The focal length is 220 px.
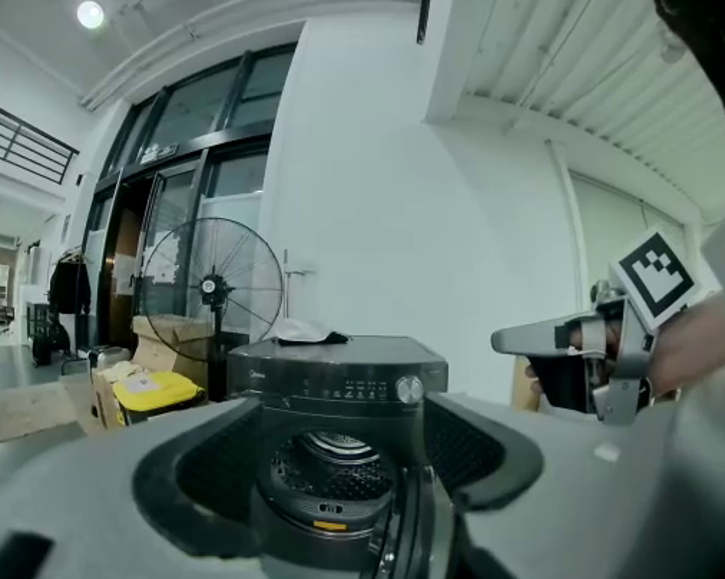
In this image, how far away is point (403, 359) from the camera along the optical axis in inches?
21.84

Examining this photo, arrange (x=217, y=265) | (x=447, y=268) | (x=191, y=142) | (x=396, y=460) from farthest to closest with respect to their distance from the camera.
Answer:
(x=191, y=142), (x=447, y=268), (x=217, y=265), (x=396, y=460)

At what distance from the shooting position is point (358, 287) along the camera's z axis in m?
1.30

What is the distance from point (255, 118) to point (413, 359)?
2835 mm

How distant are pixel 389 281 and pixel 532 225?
113.1cm

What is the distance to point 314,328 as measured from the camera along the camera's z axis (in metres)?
0.76

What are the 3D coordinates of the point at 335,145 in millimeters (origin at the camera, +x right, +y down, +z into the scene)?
(-172, -1045, 1393)

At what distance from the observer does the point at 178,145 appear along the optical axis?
1711mm

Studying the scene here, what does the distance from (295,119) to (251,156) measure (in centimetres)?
75.1

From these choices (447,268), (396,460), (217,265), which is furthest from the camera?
(447,268)

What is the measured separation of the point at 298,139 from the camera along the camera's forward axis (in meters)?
1.41

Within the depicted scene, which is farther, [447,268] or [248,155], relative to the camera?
[248,155]

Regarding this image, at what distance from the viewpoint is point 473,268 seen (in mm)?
1299

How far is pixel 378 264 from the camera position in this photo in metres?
1.31

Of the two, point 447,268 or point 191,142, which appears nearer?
point 447,268

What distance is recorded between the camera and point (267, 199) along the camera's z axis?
135.2 cm

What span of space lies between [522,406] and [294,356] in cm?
153.1

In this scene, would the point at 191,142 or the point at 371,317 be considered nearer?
the point at 371,317

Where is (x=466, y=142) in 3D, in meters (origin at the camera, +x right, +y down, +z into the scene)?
(0.795, -1.092, 1.385)

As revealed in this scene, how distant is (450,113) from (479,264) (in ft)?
3.71

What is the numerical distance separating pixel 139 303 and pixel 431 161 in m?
3.09

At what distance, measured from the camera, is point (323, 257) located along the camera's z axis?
4.323ft

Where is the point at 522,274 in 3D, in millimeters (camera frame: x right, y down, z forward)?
(1069, -103, 1295)
